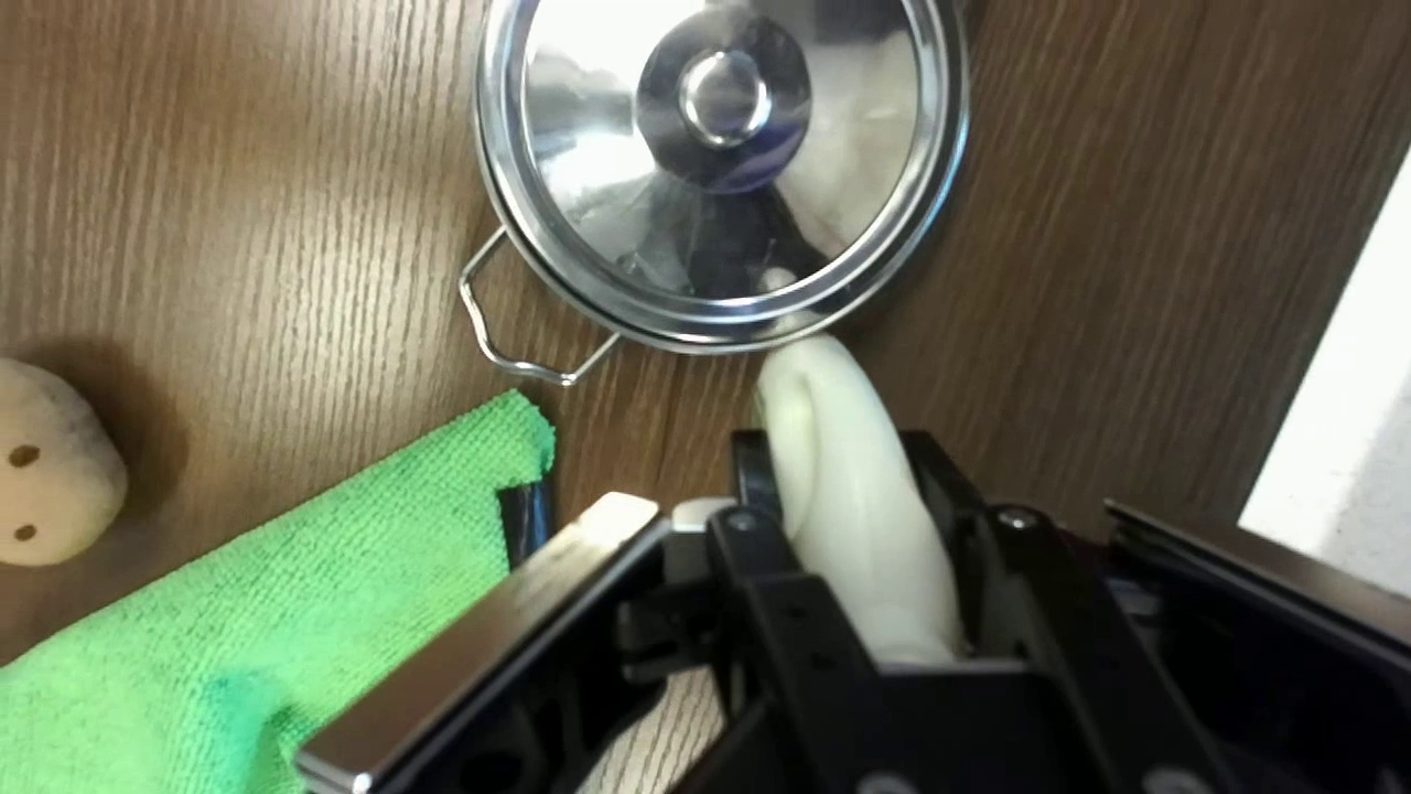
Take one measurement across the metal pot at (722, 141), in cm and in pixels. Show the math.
Actual span ≈ 9.6 cm
Opposite edges: (488, 192), (947, 192)
Span in pixels = 947 − 488 = 459 px
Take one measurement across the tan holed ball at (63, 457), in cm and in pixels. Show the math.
Actual span ≈ 4.6 cm
Opposite edges: (63, 381), (63, 560)
Span in pixels = 560 − 381 = 179 px
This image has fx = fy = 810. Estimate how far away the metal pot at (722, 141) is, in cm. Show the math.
Distance = focal length × actual span ÷ span in pixels = 810 × 9.6 ÷ 459 = 16.9 cm
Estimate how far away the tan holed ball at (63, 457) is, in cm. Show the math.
Distance = focal length × actual span ÷ span in pixels = 810 × 4.6 ÷ 179 = 20.8 cm
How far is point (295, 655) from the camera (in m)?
0.22
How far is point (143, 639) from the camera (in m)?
0.21
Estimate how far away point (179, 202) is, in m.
0.20
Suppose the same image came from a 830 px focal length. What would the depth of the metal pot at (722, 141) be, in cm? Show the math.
Distance = focal length × actual span ÷ span in pixels = 830 × 9.6 ÷ 459 = 17.4 cm
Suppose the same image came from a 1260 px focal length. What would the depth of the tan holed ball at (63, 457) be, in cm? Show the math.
Distance = focal length × actual span ÷ span in pixels = 1260 × 4.6 ÷ 179 = 32.4 cm
